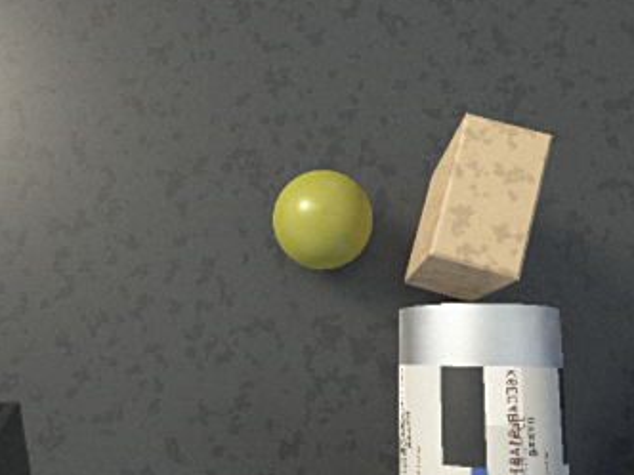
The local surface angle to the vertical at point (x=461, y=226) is 90 degrees.
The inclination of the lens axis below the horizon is 79 degrees.
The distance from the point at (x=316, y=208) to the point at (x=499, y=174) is 5.1 cm.
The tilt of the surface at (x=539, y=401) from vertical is 60 degrees.
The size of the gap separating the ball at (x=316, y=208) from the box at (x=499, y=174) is 1.4 cm.
